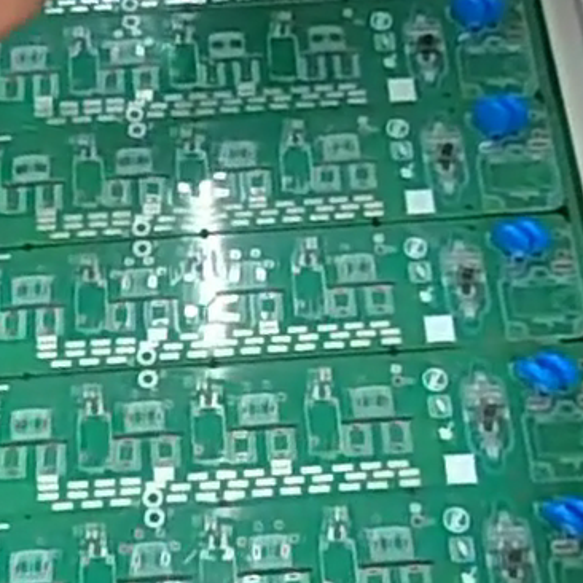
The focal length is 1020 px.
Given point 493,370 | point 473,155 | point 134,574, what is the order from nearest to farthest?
point 134,574
point 493,370
point 473,155

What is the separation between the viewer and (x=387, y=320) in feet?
1.170

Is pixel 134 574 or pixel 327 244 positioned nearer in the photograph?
pixel 134 574

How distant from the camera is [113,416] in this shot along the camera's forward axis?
33.7 centimetres

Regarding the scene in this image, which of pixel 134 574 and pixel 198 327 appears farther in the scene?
pixel 198 327

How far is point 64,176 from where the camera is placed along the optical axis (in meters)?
0.376

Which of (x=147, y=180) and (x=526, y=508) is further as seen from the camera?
(x=147, y=180)

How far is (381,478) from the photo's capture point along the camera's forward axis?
1.093 feet

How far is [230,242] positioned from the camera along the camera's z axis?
36.7 centimetres

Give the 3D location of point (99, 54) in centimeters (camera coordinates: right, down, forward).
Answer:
(-7.4, -9.1, 39.9)

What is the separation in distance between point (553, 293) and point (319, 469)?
104 millimetres

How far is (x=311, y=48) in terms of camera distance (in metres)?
0.405

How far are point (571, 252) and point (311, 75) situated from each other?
117 mm

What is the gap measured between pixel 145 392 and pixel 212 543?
2.21 inches

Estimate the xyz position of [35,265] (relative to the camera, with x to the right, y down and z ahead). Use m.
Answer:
(-0.091, -0.009, 0.360)

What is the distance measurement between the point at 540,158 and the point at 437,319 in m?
0.076

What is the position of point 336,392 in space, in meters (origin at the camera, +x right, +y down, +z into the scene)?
(0.015, 0.034, 0.345)

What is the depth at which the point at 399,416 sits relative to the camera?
34.3cm

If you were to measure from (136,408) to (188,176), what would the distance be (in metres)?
0.093

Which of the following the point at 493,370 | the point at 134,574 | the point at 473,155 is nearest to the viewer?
the point at 134,574

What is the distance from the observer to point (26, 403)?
33.8cm

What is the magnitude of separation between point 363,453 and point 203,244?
0.094 m

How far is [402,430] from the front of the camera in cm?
34.1
